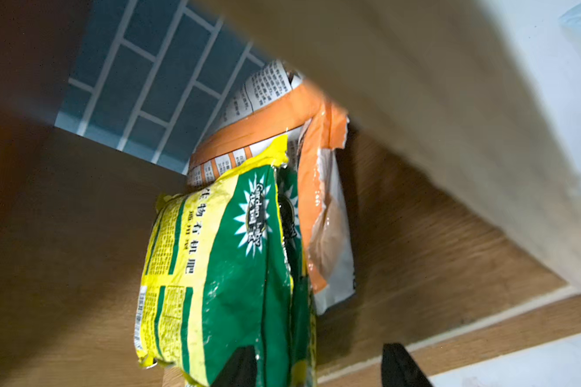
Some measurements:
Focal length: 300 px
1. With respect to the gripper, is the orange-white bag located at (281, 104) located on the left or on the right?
left
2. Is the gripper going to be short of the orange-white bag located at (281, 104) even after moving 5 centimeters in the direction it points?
yep
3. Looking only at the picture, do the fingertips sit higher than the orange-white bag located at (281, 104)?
nope
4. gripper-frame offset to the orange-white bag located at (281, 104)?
1.5 centimeters left, then 5.6 centimeters up, then 8.6 centimeters forward
